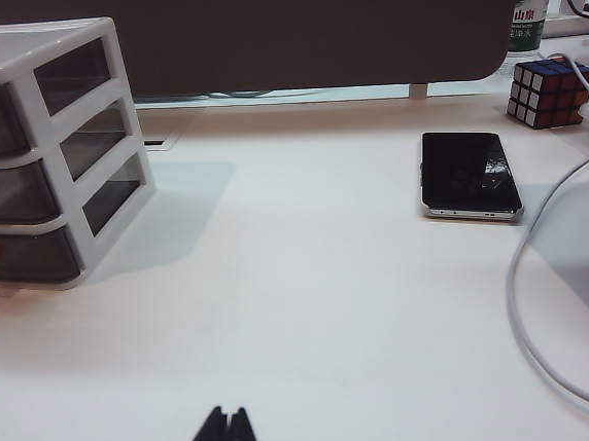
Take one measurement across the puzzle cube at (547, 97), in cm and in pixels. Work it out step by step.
True span ≈ 7.6 cm
Opposite edges: (542, 59), (551, 126)
Span in the image = sqrt((551 - 542)^2 + (126 - 59)^2) = 68 px
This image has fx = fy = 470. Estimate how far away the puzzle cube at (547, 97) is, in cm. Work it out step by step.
Depth = focal length * true span / span in the image = 470 * 7.6 / 68 = 52.5 cm
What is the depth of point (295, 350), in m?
0.286
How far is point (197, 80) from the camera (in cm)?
64.8
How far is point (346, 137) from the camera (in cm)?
55.6
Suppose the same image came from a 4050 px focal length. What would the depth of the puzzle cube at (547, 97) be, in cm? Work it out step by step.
Depth = focal length * true span / span in the image = 4050 * 7.6 / 68 = 452.6 cm
